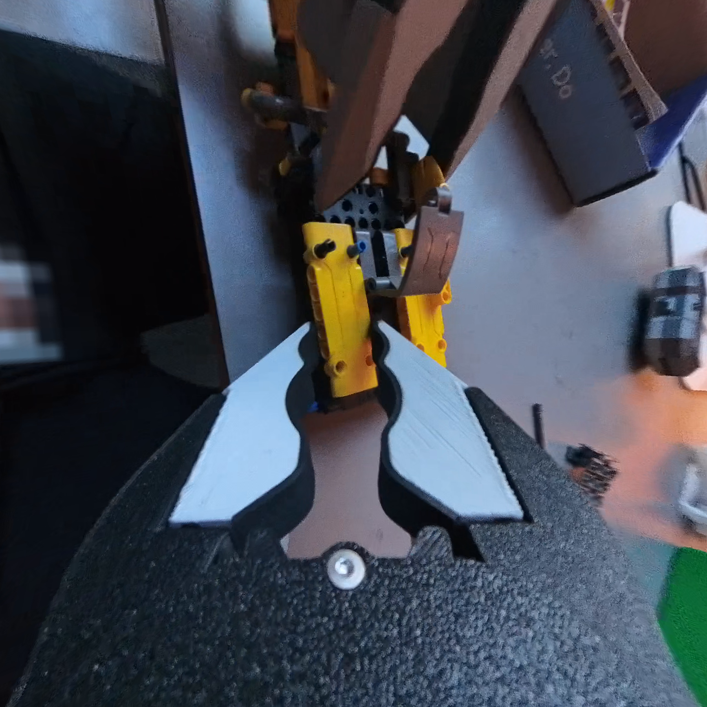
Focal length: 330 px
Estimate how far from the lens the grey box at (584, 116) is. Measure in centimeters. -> 26.0 centimeters
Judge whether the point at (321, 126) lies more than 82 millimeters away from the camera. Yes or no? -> yes
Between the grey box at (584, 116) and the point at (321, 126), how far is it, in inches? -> 9.4 inches
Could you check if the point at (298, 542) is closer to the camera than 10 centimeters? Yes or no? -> no
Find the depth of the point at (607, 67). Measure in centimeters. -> 23.4 centimeters
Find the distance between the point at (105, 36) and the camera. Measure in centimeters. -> 73.7 centimeters
